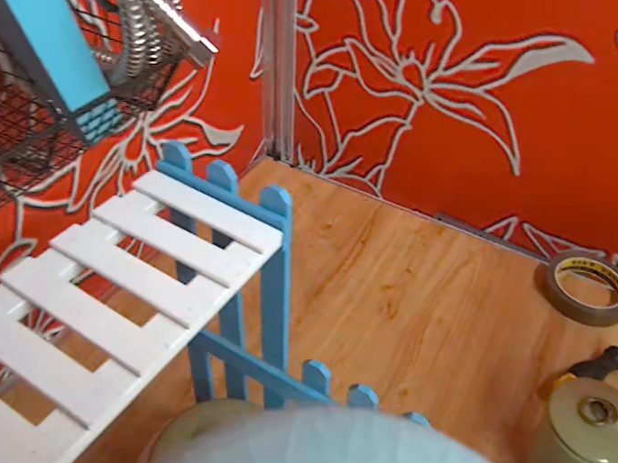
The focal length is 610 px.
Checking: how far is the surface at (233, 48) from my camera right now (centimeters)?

80.7 centimeters

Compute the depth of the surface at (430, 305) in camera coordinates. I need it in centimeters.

69.7 centimeters

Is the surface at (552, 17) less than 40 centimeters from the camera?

no

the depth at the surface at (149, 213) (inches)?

14.6 inches

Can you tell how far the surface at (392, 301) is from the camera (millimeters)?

701 millimeters

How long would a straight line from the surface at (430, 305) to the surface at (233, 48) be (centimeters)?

40.6 centimeters

